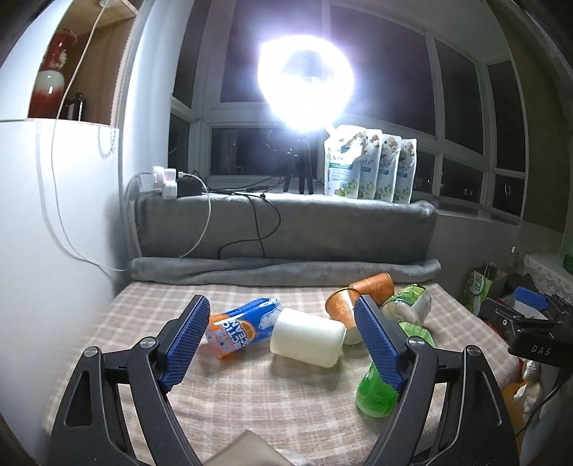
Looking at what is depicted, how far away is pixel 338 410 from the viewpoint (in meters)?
0.21

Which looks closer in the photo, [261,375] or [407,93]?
[261,375]

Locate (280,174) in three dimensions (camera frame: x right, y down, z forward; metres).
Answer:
(-0.012, -0.383, 1.282)

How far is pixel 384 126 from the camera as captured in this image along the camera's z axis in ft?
3.83

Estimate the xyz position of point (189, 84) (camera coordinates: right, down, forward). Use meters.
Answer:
(-0.527, -0.872, 0.938)

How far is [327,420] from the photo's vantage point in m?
0.20

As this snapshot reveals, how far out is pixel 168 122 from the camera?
0.68 metres

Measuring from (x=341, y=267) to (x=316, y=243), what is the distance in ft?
0.28

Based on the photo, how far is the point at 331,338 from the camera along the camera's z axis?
10.42 inches

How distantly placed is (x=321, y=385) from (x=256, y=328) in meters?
0.13

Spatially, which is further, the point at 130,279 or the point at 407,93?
the point at 407,93

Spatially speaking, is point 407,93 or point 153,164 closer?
point 153,164

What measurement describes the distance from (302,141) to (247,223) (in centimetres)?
27.6

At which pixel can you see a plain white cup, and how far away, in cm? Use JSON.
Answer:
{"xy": [307, 336], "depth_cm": 27.3}

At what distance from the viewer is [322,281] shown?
514mm

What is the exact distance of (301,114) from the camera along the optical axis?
531mm

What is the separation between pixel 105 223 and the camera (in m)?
0.41

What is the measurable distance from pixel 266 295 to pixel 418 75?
1784 mm
